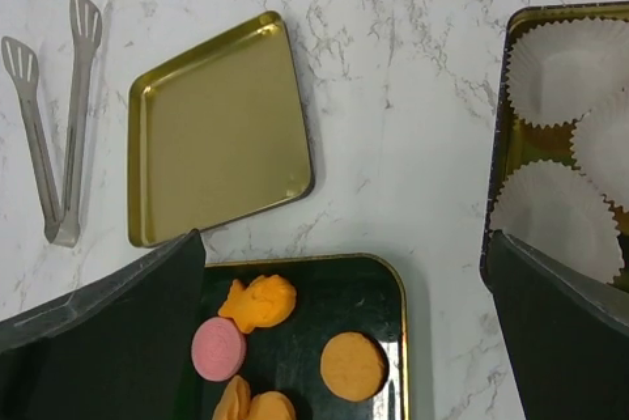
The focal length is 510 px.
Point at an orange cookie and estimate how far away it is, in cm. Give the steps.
Position in the image: (353, 370)
Edges: (353, 332), (353, 401)
Apparent size = 401 - 332 = 69 px
Physical size: about 4.1 cm
Distance = focal length * physical size / apparent size = 510 * 4.1 / 69 = 30.3 cm
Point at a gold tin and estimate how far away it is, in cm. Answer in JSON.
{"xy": [219, 156], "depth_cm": 43.6}
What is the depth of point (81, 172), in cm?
50.5
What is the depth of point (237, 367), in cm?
36.0
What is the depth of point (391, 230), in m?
0.355
